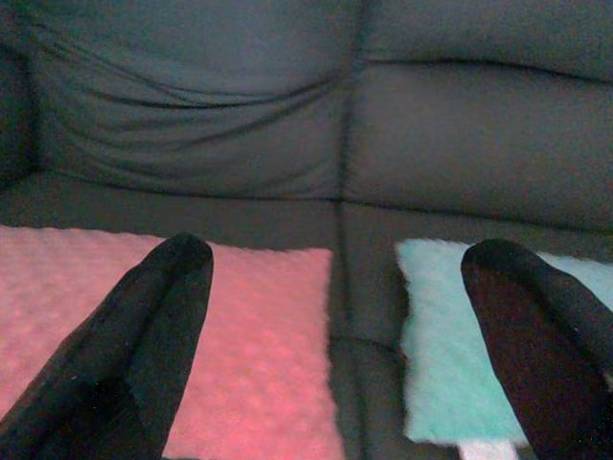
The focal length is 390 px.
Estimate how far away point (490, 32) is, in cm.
57.8
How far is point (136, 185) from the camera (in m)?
0.61
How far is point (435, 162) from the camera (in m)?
0.63
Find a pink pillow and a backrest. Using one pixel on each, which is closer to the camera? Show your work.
Pink pillow: pixel (259, 402), depth ≈ 31.2 cm
Backrest: pixel (214, 98), depth ≈ 57.5 cm
Compare the depths: 31.2 < 57.5
Closer: pink pillow
